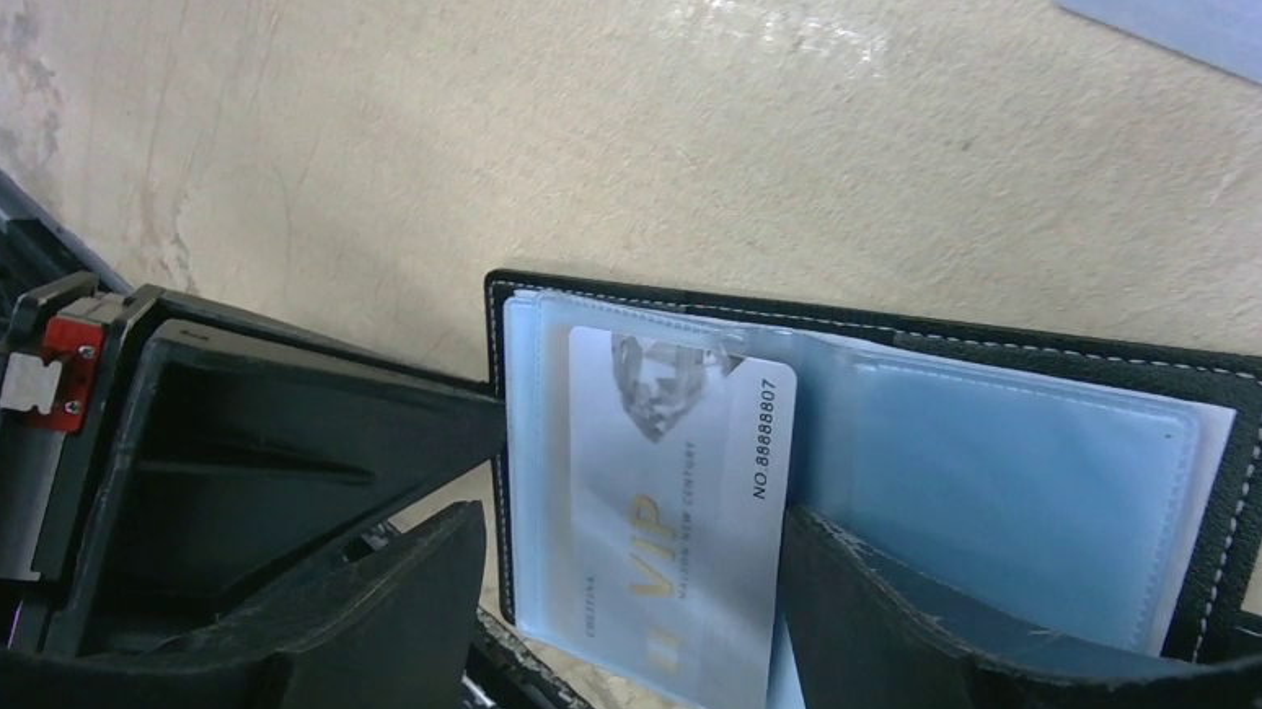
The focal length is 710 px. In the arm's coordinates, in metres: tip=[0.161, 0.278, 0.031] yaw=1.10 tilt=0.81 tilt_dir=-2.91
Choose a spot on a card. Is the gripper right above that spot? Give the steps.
Card: at (672, 506)
Spot straight below the gripper: (658, 506)
Offset right in the image ≈ 0.003 m
Offset up in the image ≈ 0.000 m
Image right, in the arm's axes = (cos(yaw), sin(yaw)) = (cos(1.10), sin(1.10)) = (0.454, 0.891)
Image up, in the arm's axes = (-sin(yaw), cos(yaw)) = (-0.891, 0.454)
Move = offset right × image right + offset up × image up = 0.003 × (0.454, 0.891) + 0.000 × (-0.891, 0.454) = (0.001, 0.003) m
New position = tip + move = (0.161, 0.278) + (0.001, 0.003) = (0.162, 0.281) m
Distance to move = √(0.001² + 0.003²) = 0.003 m
Lined up (within 0.02 m)? 0.003 < 0.02, so yes
